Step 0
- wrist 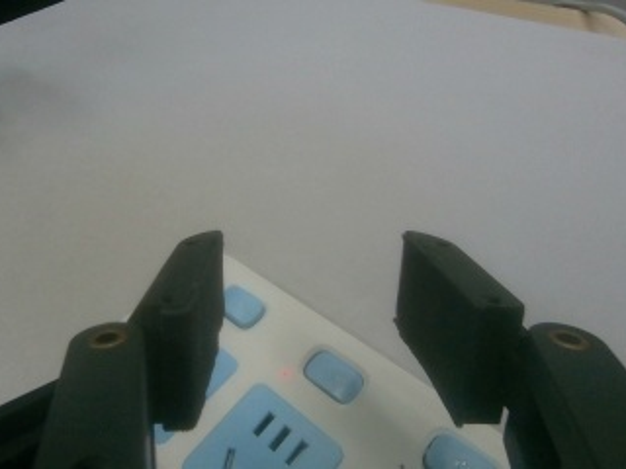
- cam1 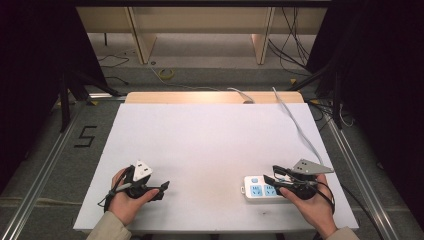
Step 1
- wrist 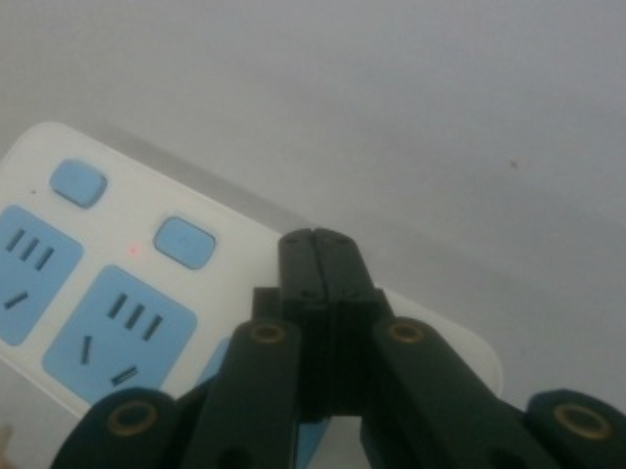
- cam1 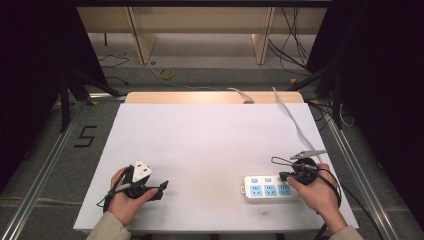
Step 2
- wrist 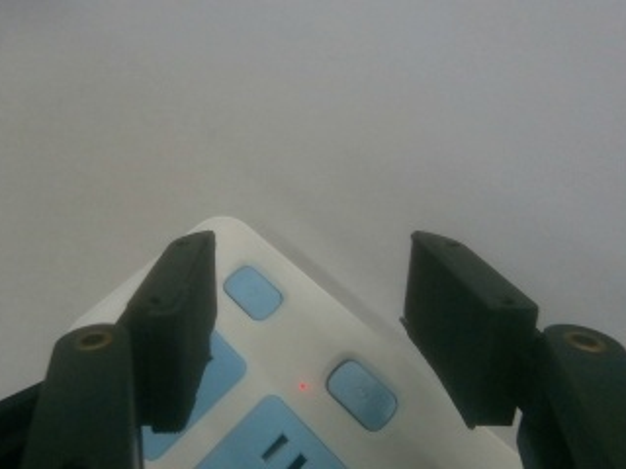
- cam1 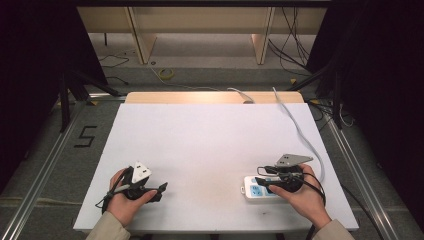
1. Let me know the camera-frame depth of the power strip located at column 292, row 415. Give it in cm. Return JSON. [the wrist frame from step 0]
{"answer_cm": 12.6}
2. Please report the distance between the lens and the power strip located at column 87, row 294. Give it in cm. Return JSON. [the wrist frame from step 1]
{"answer_cm": 11.7}
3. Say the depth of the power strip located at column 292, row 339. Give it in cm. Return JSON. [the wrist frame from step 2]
{"answer_cm": 11.8}
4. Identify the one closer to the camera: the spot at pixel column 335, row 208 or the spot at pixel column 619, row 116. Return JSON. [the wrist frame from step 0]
{"answer": "spot at pixel column 335, row 208"}
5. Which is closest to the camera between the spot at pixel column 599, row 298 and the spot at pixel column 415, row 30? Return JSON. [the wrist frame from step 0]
{"answer": "spot at pixel column 599, row 298"}
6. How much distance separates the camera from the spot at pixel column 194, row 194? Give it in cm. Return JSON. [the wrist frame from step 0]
{"answer_cm": 24.0}
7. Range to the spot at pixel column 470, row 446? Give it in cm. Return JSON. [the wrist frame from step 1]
{"answer_cm": 4.9}
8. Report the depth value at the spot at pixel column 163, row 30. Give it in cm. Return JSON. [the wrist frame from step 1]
{"answer_cm": 18.3}
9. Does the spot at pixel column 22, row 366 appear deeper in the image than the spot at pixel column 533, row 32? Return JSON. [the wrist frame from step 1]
{"answer": false}
